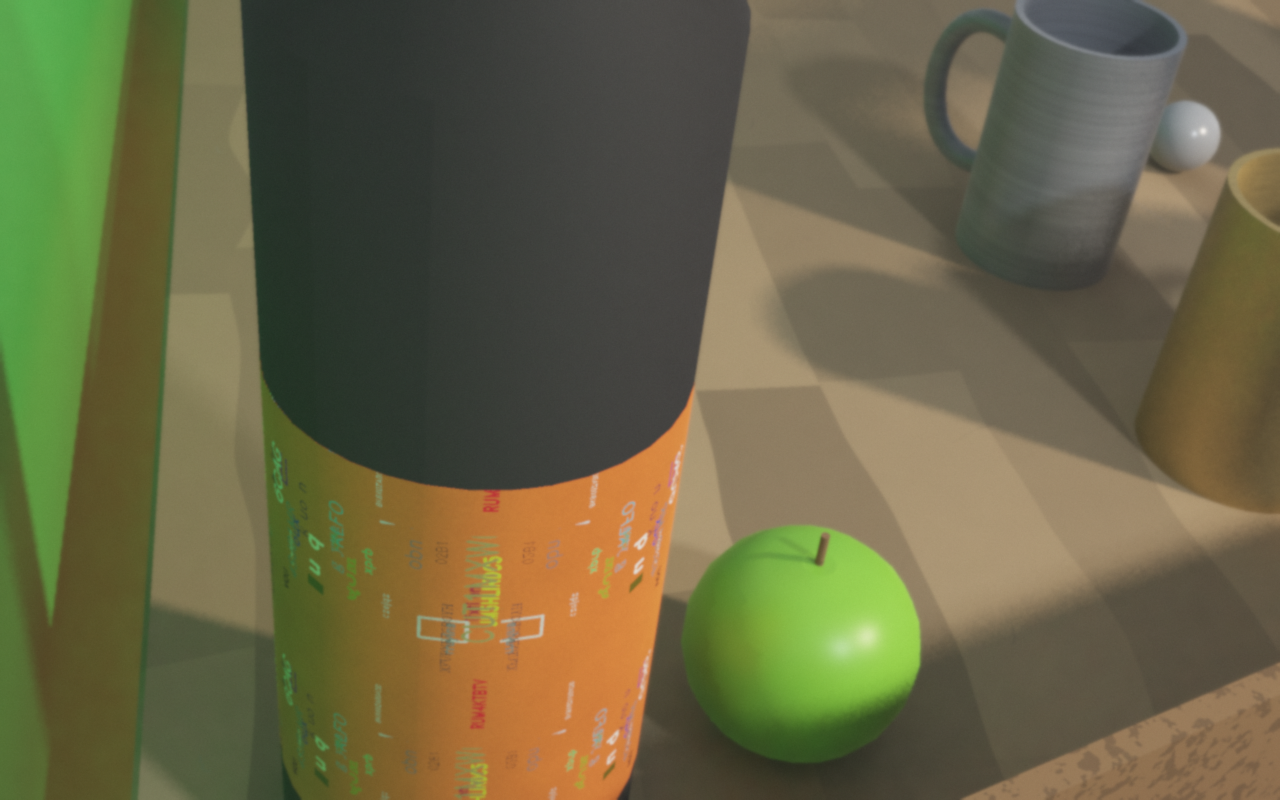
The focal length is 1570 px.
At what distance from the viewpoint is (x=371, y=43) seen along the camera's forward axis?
0.239m

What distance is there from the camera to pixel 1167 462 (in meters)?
0.562

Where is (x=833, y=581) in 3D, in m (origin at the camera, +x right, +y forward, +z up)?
(0.051, 0.415, -0.048)

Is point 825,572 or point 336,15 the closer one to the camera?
point 336,15

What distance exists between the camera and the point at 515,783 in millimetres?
340

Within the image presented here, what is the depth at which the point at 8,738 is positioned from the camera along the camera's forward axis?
408mm

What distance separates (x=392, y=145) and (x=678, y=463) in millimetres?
104

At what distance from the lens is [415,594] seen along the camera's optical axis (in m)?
0.303

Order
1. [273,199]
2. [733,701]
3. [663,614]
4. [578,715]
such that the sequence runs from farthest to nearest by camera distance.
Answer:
[663,614] → [733,701] → [578,715] → [273,199]

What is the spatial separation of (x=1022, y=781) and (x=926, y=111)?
444mm

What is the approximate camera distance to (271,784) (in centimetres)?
41.8

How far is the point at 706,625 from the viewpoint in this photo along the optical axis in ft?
1.378

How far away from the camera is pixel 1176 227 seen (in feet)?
2.321

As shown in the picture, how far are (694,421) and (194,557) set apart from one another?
0.588 ft

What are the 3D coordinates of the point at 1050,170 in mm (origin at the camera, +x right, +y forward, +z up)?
(162, 622, 91)

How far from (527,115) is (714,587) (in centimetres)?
21.0

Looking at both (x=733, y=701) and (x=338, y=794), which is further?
(x=733, y=701)
